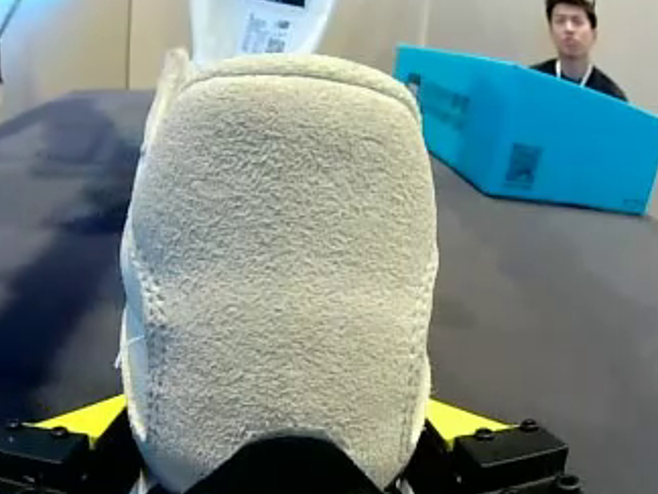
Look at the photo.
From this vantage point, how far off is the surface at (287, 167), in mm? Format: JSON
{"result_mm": 79}
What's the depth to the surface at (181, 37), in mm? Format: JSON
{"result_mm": 1608}
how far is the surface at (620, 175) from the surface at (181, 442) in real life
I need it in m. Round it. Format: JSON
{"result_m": 0.57}
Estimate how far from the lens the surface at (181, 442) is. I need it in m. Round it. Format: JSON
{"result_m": 0.08}
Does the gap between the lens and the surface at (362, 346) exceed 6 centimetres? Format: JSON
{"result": true}
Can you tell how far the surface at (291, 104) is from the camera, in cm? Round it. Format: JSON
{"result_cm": 8}
